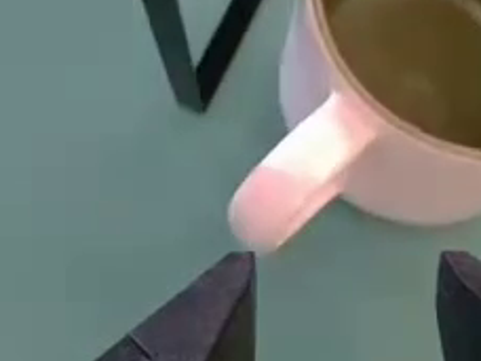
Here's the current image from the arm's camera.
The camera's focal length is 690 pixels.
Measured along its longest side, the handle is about forty-six millimetres.
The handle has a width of twenty millimetres.
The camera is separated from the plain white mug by one hundred eighty-two millimetres.
